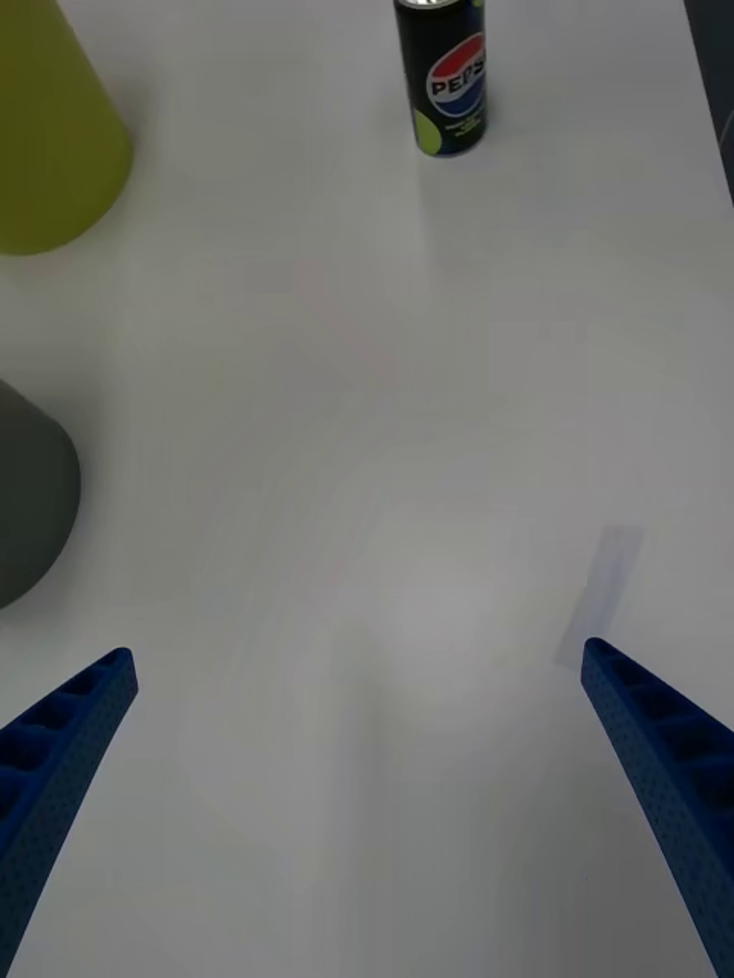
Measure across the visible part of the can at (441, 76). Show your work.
Real span ≈ 5.0 cm
Endpoints: (407, 78), (483, 75)
Apparent span = √((483 − 407)² + (78 − 75)²) = 76 px
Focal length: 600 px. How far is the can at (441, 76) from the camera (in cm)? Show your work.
Distance = focal length × real span ÷ apparent span = 600 × 5.0 ÷ 76 = 39.5 cm
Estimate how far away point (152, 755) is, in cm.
34.3
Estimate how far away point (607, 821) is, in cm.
28.7
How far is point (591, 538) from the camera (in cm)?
33.3
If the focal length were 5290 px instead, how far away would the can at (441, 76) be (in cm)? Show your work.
Distance = focal length × real span ÷ apparent span = 5290 × 5.0 ÷ 76 = 348.0 cm
